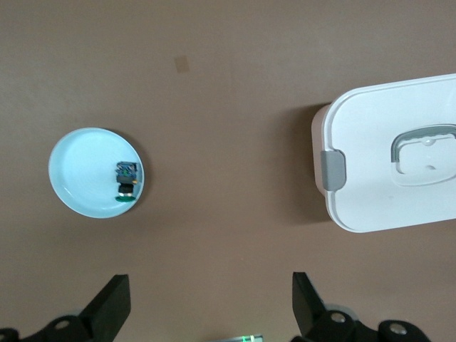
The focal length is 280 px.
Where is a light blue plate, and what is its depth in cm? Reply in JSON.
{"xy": [86, 156], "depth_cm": 55.8}
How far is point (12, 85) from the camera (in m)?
0.524
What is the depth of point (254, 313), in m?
0.662
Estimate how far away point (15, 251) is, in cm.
59.7
